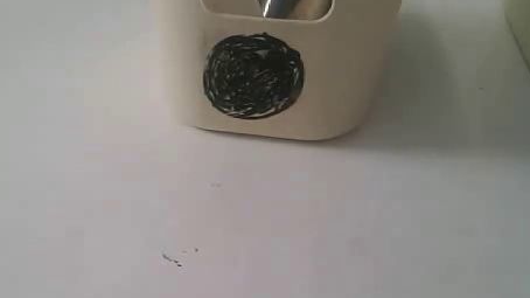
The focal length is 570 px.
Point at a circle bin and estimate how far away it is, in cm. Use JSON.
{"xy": [257, 66], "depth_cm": 37.4}
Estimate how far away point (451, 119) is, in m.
0.45
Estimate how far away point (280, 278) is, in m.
0.32
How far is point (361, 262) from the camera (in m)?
0.33
